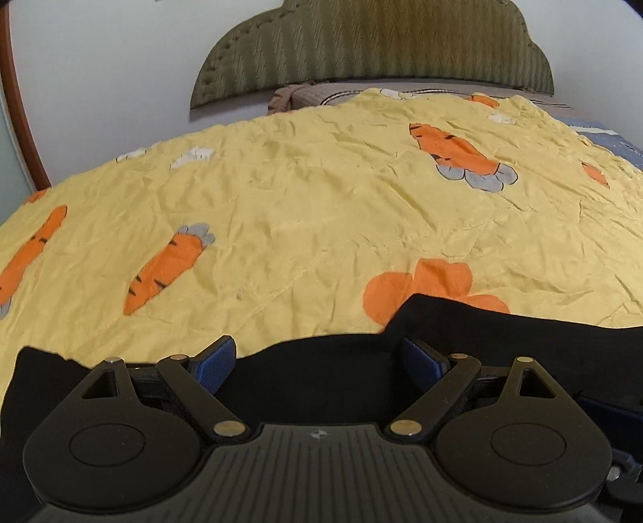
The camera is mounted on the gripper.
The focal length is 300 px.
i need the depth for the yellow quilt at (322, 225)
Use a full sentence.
The yellow quilt at (322, 225) sits 23.6 cm from the camera.
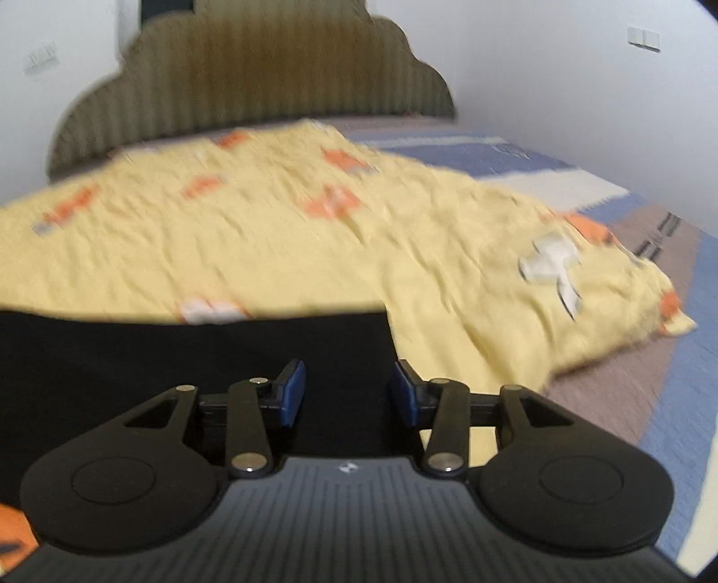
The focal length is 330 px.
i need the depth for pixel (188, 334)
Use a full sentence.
Pixel (188, 334) sits 19.5 cm from the camera.
